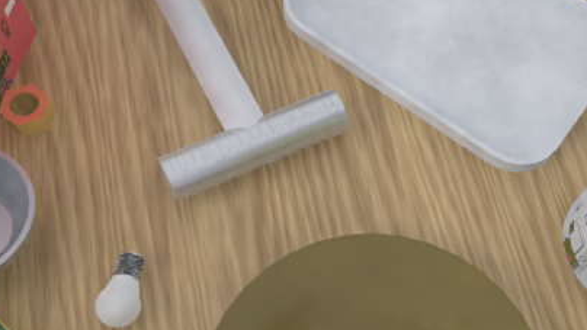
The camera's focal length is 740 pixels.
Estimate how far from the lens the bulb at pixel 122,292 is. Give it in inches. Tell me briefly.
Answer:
Estimated at 15.4 inches.
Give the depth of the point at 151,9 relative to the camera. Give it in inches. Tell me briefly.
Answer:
The point at 151,9 sits about 19.9 inches away.
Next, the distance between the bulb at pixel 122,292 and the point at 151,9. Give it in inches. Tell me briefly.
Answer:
8.0 inches or so.
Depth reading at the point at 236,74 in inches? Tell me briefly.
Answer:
I'd estimate 17.9 inches.
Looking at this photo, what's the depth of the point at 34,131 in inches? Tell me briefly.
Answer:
Depth: 18.0 inches.
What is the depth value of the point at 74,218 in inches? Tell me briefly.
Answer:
The depth is 17.1 inches.
